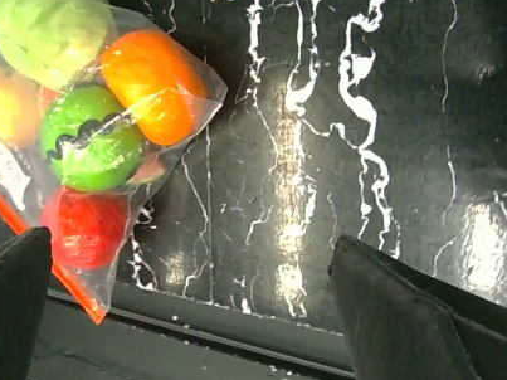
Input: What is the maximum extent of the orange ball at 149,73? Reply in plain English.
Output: It measures roughly 8.4 centimeters.
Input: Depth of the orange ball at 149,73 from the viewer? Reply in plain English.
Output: It's roughly 33.4 centimeters from the lens.
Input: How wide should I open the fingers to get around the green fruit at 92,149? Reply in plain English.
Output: 6.6 centimeters
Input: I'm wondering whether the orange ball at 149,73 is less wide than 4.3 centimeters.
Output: No
